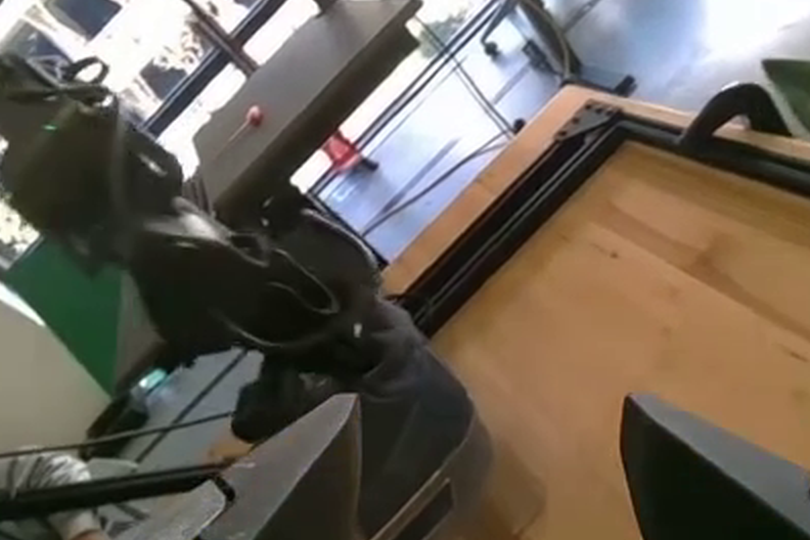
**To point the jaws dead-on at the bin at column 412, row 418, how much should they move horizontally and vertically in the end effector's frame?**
31 mm to the left / 193 mm down.

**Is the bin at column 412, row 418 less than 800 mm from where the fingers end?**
Yes.

